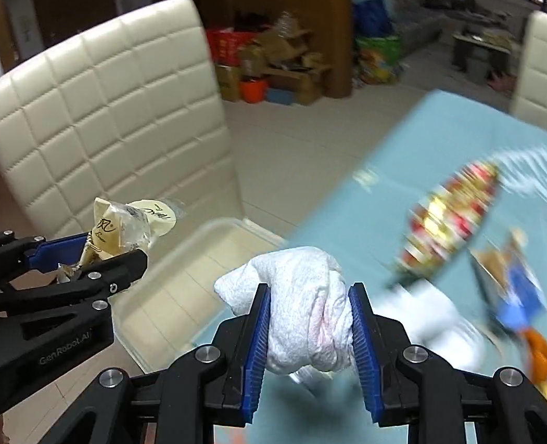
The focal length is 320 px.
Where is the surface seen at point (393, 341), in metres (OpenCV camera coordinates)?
(0.033, 0.034, 0.081)

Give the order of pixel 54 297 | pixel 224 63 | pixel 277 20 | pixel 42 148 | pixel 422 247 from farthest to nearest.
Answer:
1. pixel 224 63
2. pixel 277 20
3. pixel 42 148
4. pixel 422 247
5. pixel 54 297

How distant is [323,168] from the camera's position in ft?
5.275

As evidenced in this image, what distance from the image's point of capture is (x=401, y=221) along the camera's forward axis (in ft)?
0.932

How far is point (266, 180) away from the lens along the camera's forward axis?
1.600m

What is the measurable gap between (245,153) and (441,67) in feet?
7.697

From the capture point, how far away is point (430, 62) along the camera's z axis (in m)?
2.758

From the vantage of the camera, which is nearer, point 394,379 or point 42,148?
point 394,379

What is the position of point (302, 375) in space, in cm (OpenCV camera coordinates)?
(1.8, 10.3, 19.8)

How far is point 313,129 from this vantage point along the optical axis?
1.897 meters

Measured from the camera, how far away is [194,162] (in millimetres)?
572

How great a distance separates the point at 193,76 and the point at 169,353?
1.599 ft

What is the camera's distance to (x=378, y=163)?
1.150 ft

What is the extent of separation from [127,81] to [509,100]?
9.634ft

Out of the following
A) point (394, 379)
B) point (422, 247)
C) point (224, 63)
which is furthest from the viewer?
point (224, 63)

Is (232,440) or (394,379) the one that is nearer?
(394,379)

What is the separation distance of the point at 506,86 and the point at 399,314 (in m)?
3.167

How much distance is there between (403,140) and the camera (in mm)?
381

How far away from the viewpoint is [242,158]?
176.7 cm

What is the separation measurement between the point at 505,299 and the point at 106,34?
57.7 centimetres

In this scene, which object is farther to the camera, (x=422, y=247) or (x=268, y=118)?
(x=268, y=118)

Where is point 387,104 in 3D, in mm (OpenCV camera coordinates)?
(797, -841, 2079)

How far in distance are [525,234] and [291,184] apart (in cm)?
133.1
